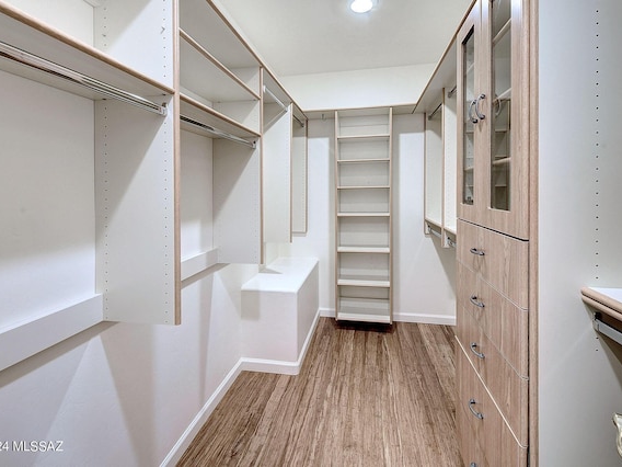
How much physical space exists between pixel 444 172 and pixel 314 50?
5.28 ft

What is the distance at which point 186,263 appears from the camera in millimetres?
1693

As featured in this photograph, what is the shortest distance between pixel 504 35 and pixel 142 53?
125 centimetres

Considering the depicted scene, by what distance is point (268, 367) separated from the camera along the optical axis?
8.03 feet

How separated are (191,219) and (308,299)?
1469 millimetres

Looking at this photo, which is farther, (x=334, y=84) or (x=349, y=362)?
(x=334, y=84)

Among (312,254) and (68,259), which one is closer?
(68,259)

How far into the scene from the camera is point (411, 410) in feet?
6.46

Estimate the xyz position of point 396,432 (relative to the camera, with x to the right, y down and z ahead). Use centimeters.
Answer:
(50, 116, 179)

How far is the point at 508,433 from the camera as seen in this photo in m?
1.00

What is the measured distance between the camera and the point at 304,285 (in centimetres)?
275

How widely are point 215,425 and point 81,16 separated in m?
2.06

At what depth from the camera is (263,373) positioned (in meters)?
2.44

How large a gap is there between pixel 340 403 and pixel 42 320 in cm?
172

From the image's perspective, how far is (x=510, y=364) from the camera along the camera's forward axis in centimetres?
99

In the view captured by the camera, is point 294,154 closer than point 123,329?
No

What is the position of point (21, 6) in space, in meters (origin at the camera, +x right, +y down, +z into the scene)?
(-0.82, -0.65, 0.91)

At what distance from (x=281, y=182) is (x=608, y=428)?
2269 millimetres

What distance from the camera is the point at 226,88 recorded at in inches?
70.4

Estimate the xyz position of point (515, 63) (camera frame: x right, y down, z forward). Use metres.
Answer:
(0.65, -0.54, 0.96)

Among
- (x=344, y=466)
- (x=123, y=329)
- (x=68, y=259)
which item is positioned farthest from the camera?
(x=344, y=466)

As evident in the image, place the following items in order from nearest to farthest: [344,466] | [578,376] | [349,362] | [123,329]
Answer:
1. [578,376]
2. [123,329]
3. [344,466]
4. [349,362]

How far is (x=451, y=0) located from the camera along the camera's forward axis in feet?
7.03
